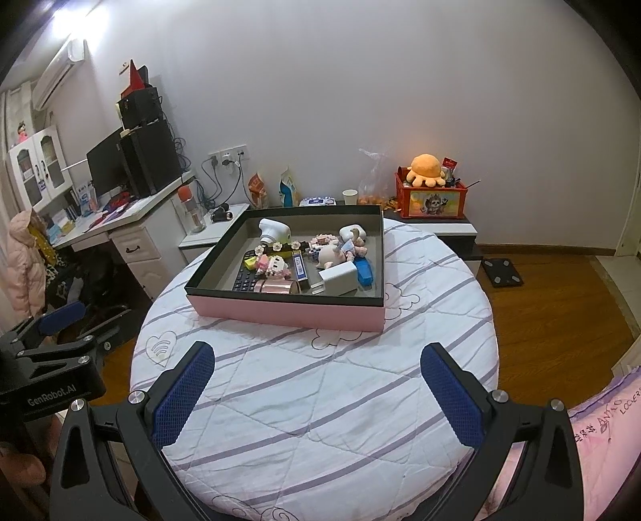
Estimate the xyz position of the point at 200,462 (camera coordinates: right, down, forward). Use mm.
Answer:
(-125, 203, 188)

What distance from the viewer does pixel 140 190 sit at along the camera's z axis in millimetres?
991

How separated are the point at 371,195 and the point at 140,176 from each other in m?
1.195

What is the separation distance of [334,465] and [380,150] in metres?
1.264

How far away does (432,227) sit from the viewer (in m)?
1.014

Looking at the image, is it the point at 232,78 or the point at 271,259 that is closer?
the point at 271,259

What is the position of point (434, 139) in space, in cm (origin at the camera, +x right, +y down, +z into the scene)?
(60.1, -69.0, 101.5)

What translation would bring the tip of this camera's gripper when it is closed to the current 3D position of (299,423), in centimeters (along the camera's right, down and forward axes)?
(-1.8, 11.7, 9.3)

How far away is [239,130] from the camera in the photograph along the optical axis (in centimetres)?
111.0

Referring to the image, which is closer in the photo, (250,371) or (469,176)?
(250,371)

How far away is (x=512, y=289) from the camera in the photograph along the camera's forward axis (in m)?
1.141

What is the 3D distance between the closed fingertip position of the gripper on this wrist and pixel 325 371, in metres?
0.157

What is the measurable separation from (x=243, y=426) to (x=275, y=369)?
0.266 ft

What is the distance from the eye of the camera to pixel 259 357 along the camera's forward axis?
29.5cm

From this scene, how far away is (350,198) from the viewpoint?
1185 mm

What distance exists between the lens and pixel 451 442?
17.5 cm

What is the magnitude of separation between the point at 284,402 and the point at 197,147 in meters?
1.439

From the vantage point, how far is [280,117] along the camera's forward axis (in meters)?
1.053

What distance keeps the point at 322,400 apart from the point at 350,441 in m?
0.057

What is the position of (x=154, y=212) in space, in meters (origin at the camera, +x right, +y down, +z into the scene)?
(-0.774, -0.299, 0.974)

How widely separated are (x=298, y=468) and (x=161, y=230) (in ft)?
3.921

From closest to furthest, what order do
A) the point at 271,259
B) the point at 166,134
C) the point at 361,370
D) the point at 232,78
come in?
the point at 361,370 → the point at 271,259 → the point at 232,78 → the point at 166,134

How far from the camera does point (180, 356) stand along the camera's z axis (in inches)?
11.91

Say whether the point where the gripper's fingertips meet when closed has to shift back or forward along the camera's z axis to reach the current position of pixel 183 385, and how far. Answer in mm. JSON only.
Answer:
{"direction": "back", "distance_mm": 53}

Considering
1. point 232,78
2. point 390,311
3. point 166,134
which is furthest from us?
point 166,134

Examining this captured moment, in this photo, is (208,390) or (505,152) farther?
(505,152)

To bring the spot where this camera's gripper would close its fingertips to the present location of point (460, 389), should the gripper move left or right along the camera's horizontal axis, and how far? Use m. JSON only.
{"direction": "right", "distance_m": 0.050}
